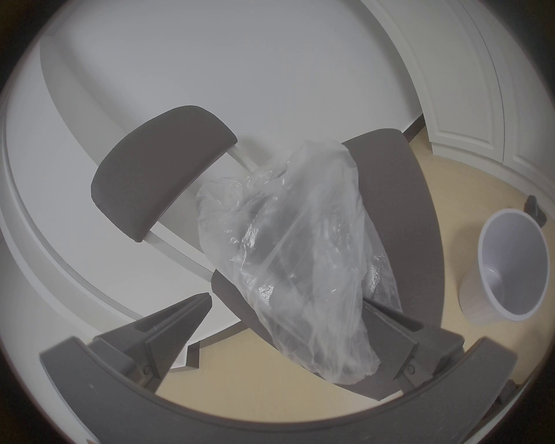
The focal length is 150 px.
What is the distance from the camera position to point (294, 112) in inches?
20.61

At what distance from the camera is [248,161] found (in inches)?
17.71

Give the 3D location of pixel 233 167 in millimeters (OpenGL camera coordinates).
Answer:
(-176, 226, -576)

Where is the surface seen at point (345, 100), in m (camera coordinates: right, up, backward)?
(0.313, 0.560, -0.525)

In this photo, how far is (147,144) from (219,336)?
922mm

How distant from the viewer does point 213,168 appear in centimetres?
55.8

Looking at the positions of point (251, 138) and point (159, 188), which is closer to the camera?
point (159, 188)

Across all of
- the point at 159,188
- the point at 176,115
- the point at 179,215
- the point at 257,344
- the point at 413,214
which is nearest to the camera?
the point at 413,214

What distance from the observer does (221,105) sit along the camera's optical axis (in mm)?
453

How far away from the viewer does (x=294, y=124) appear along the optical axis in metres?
0.547

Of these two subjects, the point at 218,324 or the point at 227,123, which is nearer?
the point at 227,123

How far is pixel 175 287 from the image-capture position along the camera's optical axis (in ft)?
1.596

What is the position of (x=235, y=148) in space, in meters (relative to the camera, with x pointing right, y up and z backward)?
(-0.129, 0.230, -0.425)

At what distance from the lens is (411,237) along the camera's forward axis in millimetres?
103

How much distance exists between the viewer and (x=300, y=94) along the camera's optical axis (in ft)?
1.602

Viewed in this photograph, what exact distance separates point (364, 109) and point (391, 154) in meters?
0.645

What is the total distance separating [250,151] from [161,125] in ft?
1.143

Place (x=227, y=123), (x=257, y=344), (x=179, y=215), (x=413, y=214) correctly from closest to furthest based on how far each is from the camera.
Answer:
(x=413, y=214)
(x=179, y=215)
(x=227, y=123)
(x=257, y=344)

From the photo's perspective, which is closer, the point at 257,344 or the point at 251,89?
the point at 251,89

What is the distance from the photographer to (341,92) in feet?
1.656

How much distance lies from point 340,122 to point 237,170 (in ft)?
1.700

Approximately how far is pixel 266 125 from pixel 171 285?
2.402ft

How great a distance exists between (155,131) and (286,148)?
478 millimetres
